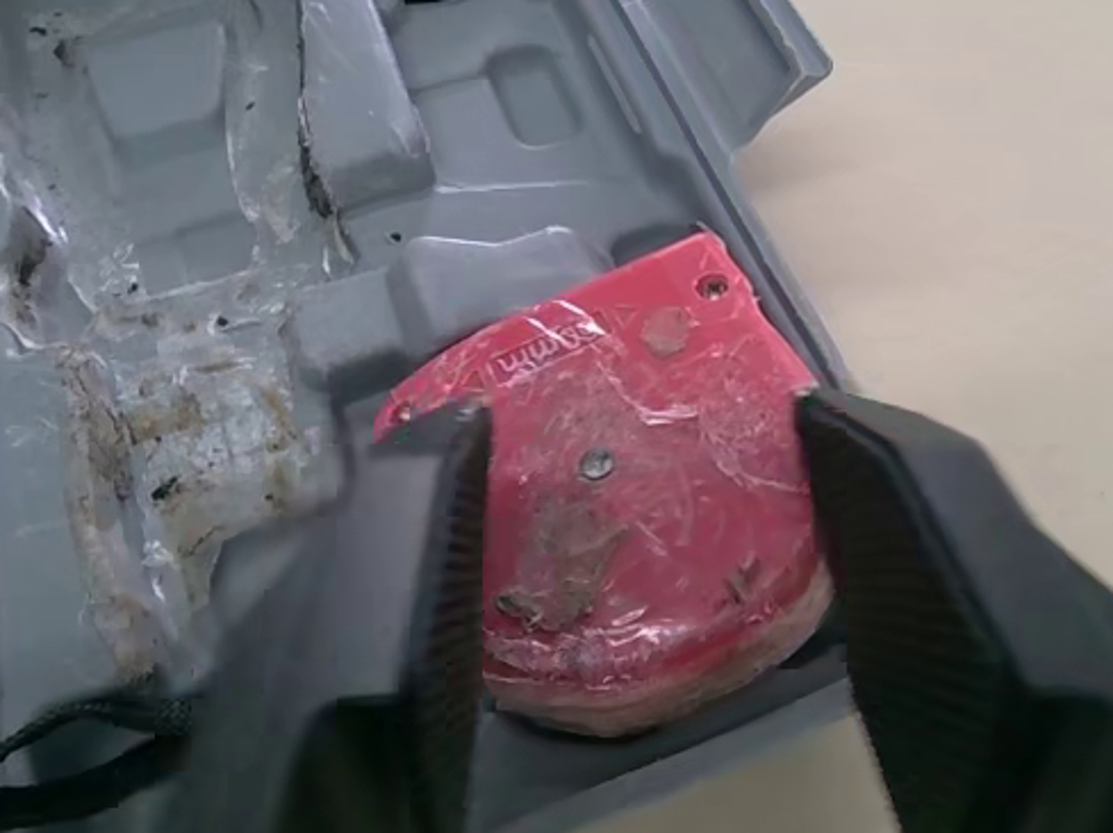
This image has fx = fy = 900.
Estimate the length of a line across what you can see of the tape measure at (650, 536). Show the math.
Physical size ~ 5.7 cm
Opposite edges: (545, 302), (721, 692)
Size in pixels = sqrt((721 - 545)**2 + (692 - 302)**2) = 428 px
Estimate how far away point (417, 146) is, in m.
0.158
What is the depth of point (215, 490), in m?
0.132
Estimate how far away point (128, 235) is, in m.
0.157
